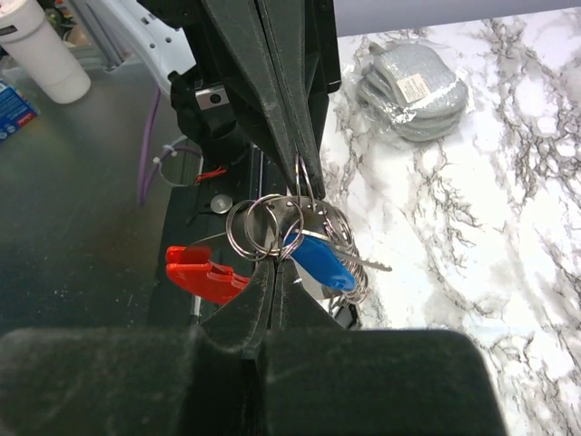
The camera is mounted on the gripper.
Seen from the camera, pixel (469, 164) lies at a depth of 45.8 centimetres.
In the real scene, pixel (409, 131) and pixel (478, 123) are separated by 10.9 centimetres, point to point.
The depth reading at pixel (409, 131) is 46.5 centimetres.
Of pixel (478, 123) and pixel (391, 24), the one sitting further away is pixel (391, 24).
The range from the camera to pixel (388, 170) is 47.0 centimetres.
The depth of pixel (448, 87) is 45.0 centimetres.
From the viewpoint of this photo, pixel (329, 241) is 15.9 centimetres away.
